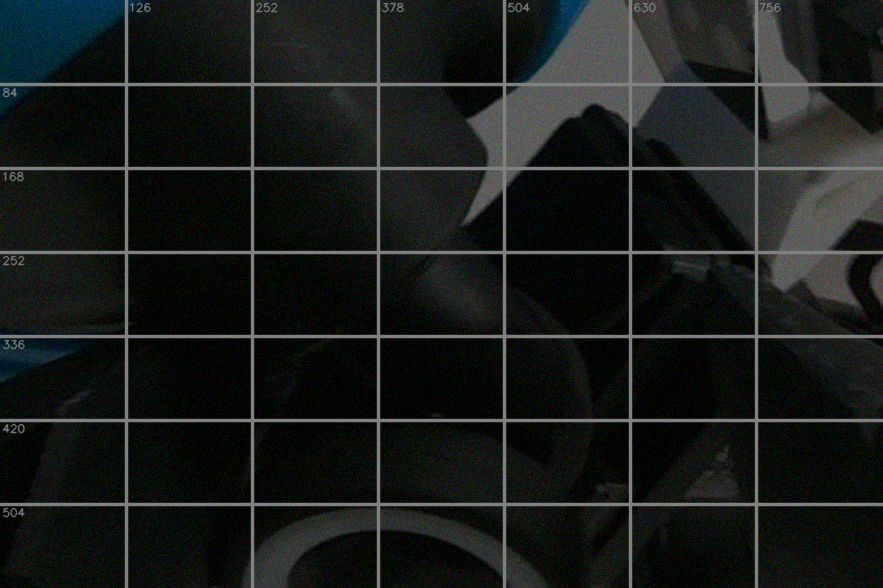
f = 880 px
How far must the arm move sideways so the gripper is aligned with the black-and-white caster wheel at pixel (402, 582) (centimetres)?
The sideways correction needed to align the end effector with the black-and-white caster wheel at pixel (402, 582) is 1.1 cm left.
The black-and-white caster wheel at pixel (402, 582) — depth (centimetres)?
In camera coordinates, the black-and-white caster wheel at pixel (402, 582) has a depth of 12.4 cm.
